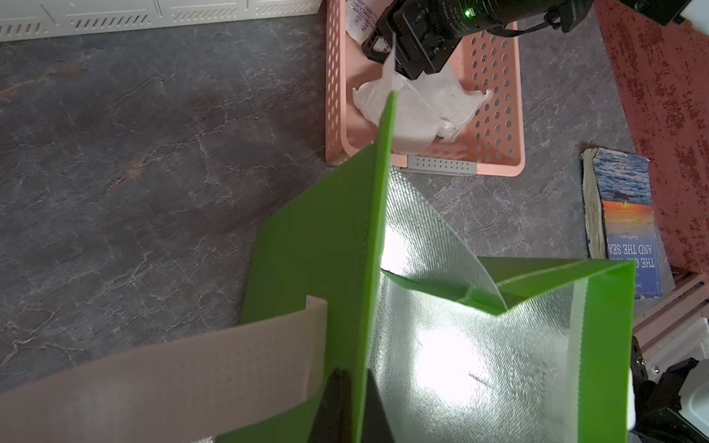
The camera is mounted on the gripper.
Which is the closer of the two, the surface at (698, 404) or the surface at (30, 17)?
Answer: surface at (30, 17)
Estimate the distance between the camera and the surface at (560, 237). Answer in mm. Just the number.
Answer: 479
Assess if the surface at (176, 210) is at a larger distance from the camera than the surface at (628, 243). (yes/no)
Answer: no
